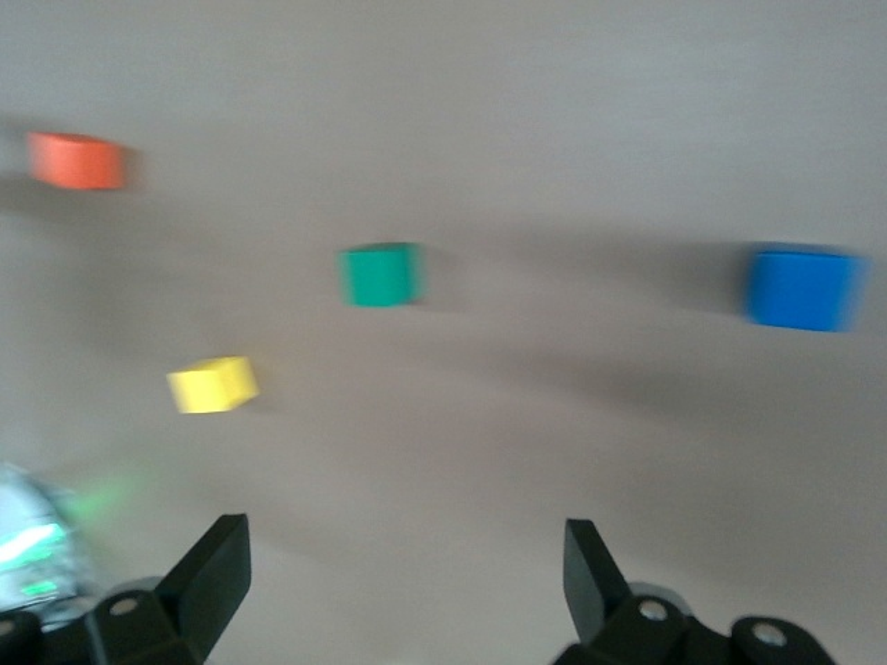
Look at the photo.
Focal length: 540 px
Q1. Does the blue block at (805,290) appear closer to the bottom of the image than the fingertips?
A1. no

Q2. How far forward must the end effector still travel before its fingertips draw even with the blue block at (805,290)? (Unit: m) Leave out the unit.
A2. 0.180

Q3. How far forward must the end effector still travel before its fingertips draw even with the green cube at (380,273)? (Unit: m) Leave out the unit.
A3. 0.303

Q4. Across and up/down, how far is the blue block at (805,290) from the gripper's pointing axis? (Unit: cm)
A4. 24.0 to the right, then 6.7 up

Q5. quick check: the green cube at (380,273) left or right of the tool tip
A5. left

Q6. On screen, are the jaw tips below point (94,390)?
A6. yes

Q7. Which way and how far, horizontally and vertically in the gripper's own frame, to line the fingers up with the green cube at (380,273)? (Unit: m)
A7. 0.043 to the left, then 0.077 up

